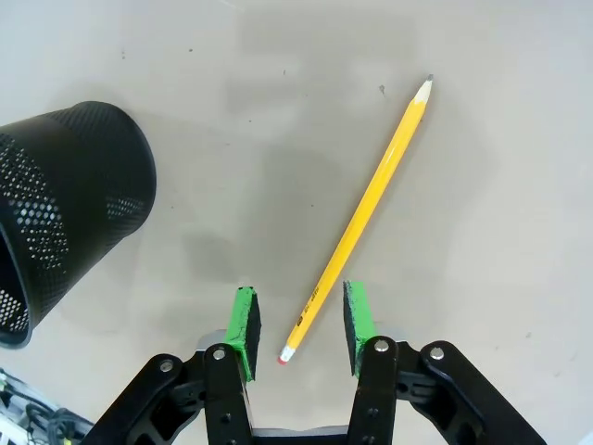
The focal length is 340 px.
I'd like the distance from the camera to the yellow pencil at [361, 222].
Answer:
The camera is separated from the yellow pencil at [361, 222] by 16.1 centimeters.
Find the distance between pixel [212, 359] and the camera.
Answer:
Pixel [212, 359] sits 9.7 centimeters from the camera.
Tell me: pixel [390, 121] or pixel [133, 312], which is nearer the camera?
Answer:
In the comparison between pixel [390, 121] and pixel [133, 312], the closer to the camera is pixel [390, 121].
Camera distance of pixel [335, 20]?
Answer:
From the viewpoint of this photo, pixel [335, 20] is 12.6 centimeters away.
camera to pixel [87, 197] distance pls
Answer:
Looking through the camera, pixel [87, 197] is about 11.1 centimeters away.
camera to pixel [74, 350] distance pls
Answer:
The distance between the lens and pixel [74, 350] is 22.8 centimeters.
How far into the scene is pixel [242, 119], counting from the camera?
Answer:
The distance between the lens and pixel [242, 119] is 14.7 centimeters.
